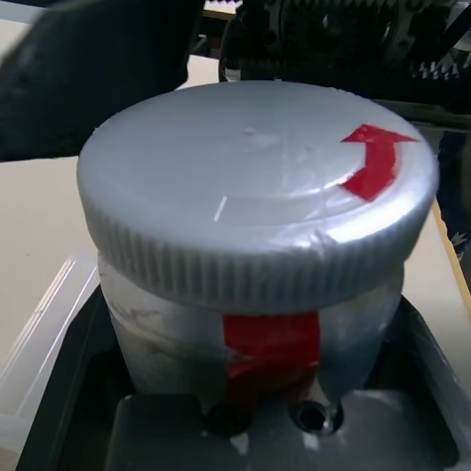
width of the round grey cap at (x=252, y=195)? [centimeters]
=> 5.6 centimeters
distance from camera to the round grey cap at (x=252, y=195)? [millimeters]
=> 60 millimeters
